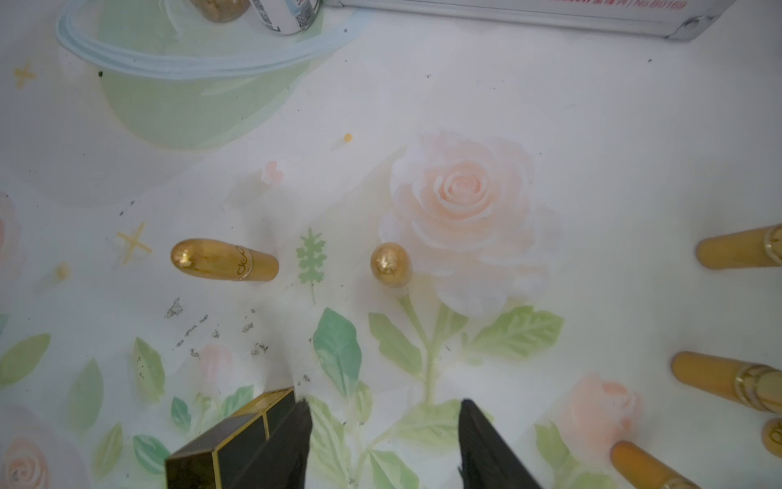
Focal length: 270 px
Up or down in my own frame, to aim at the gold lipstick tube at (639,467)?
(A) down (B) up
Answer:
A
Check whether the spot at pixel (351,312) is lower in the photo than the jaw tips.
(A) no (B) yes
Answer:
A
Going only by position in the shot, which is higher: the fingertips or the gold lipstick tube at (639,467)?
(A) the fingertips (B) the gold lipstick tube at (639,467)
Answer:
A
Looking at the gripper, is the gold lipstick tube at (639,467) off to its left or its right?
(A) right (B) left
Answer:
A
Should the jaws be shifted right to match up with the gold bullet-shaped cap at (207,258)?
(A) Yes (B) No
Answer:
B
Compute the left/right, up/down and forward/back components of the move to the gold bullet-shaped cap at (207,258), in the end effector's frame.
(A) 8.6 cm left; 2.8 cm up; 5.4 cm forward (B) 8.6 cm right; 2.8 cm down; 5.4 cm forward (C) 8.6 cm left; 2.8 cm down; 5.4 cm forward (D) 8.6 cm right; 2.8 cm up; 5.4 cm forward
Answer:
A
